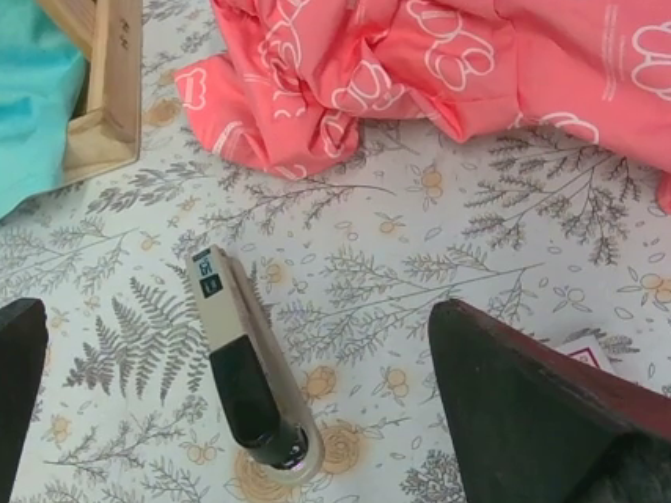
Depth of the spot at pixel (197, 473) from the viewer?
39.9 cm.
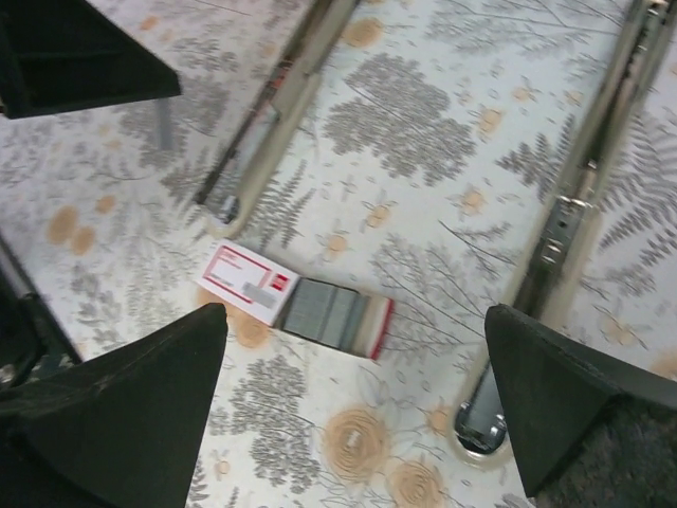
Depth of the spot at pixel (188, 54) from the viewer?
45.8 cm.
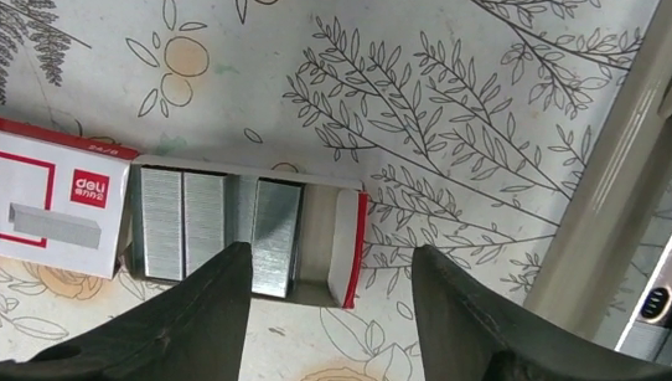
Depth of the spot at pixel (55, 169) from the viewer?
15.0 cm.
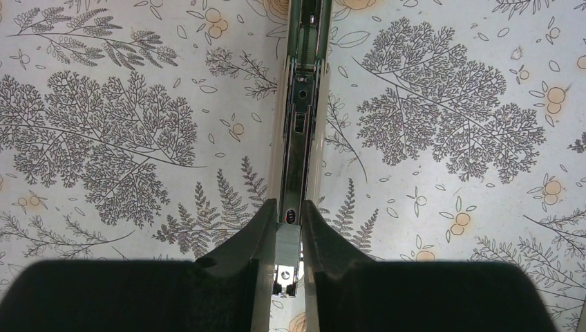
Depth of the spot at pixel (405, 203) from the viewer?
19.9 cm.
